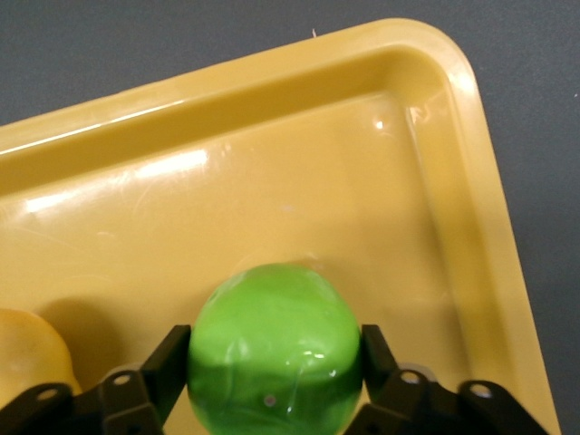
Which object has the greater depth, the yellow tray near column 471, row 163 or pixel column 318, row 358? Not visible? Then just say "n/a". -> yellow tray near column 471, row 163
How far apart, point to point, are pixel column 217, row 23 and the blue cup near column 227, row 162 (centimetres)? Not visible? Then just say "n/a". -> n/a
